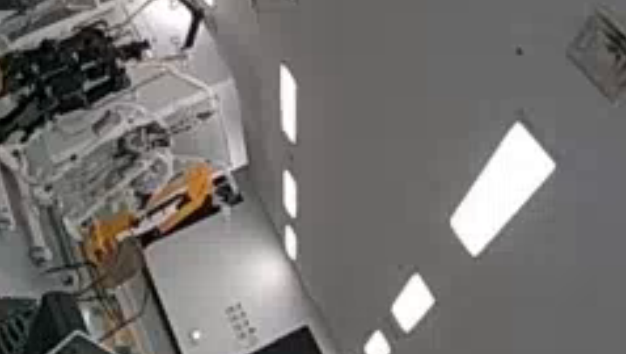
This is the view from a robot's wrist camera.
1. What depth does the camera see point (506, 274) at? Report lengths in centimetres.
~350.5 centimetres
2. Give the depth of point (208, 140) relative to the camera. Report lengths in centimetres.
~710.6 centimetres
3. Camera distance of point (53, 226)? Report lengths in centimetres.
~478.9 centimetres
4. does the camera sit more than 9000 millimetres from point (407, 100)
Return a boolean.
false
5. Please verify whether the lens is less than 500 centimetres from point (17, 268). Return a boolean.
true
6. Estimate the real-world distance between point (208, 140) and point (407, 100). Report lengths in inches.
~155.0 inches
